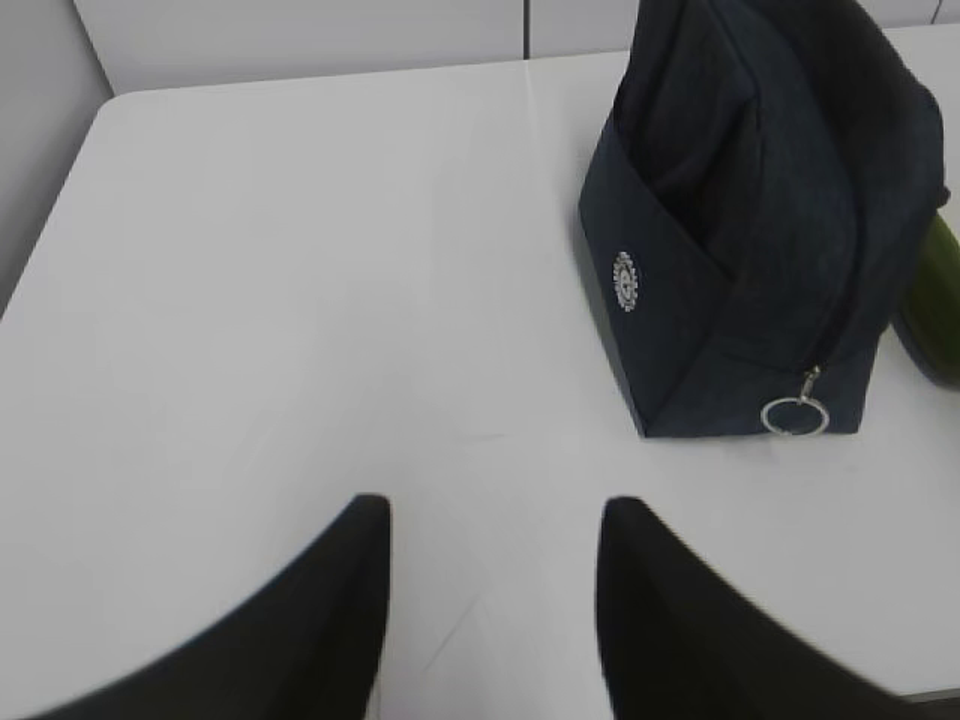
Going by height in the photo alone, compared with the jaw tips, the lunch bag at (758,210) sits higher.
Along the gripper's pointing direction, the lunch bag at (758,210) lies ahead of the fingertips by 20.3 centimeters.
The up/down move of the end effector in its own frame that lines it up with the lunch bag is 1.5 centimeters up.
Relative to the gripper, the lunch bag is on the right.
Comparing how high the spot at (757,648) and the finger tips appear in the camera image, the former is lower.
